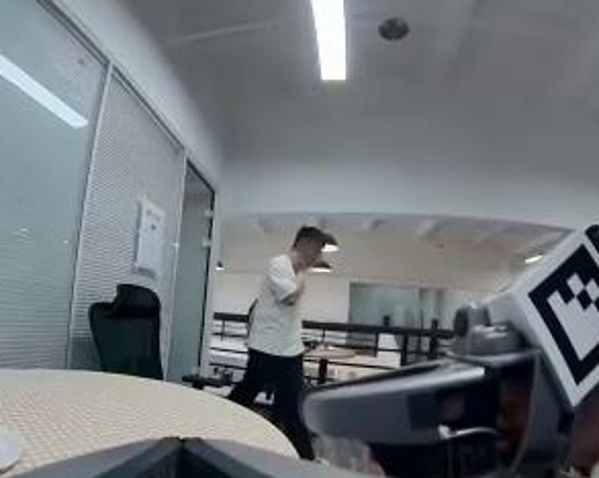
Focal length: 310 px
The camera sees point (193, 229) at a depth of 2.7 m.
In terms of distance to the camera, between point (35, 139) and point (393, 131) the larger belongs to point (393, 131).
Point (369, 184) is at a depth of 3.2 m.
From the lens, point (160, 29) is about 1.9 m away.
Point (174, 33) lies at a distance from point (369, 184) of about 2.1 m.
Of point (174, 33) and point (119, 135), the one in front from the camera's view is point (119, 135).
